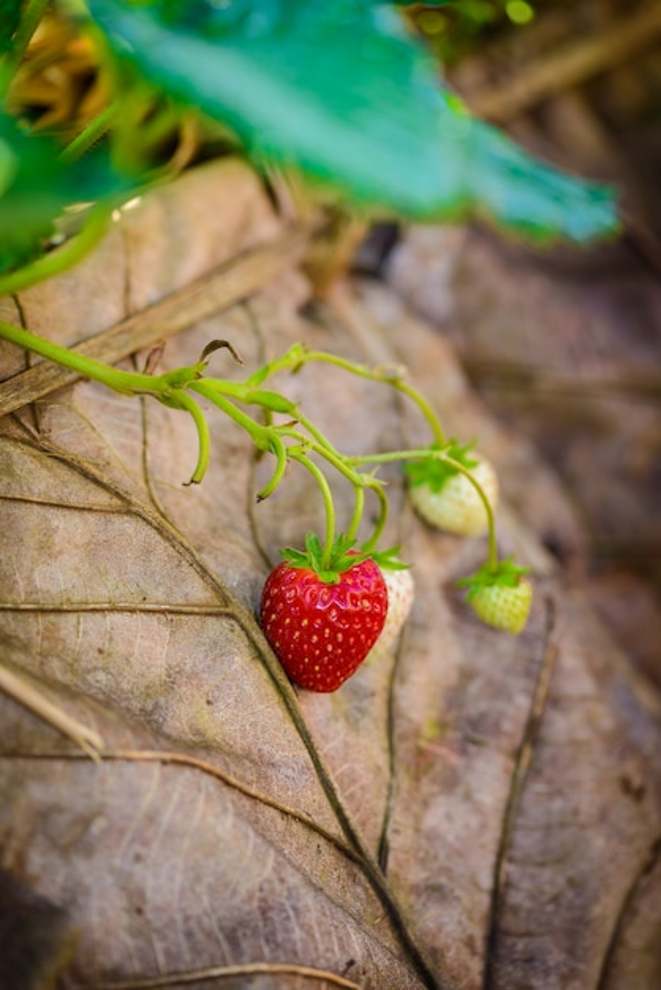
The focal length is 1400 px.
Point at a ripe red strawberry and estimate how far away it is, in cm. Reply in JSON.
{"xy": [323, 614], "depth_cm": 26.5}
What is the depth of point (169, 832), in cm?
23.2
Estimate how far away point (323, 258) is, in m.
0.37
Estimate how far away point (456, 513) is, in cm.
32.3
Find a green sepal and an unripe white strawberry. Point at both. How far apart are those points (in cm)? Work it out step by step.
Green sepal: pixel (317, 555), depth: about 27.6 cm
Unripe white strawberry: pixel (453, 491), depth: about 32.1 cm
Gap across the image: about 3.3 cm
Depth gap = 32.1 - 27.6 = 4.5 cm
Straight-line distance = sqrt(gap across the image^2 + depth gap^2) = sqrt(3.3^2 + 4.5^2) = 5.6 cm
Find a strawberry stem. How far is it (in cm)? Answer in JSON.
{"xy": [361, 372], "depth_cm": 29.5}
